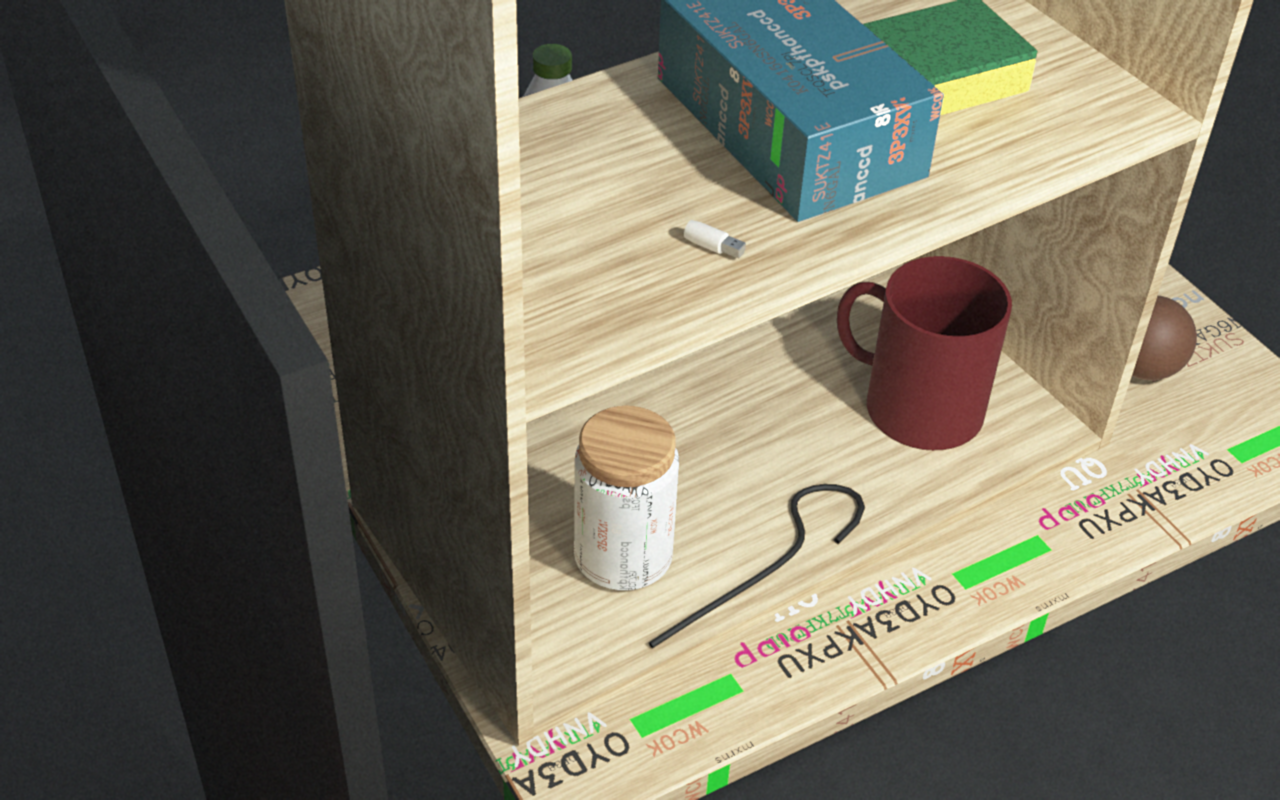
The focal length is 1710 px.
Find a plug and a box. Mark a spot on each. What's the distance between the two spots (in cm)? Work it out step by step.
Plug: at (714, 239), depth ≈ 96.8 cm
Box: at (801, 97), depth ≈ 98.1 cm
Offset across the image ≈ 9.7 cm
Depth offset = 98.1 - 96.8 = 1.3 cm
Straight-line distance = √(offset across the image² + depth offset²) = √(9.7² + 1.3²) = 9.8 cm
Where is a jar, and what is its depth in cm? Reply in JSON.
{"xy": [625, 497], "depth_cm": 109.4}
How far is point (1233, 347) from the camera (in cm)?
138.0
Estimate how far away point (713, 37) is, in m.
1.023
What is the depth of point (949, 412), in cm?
124.3
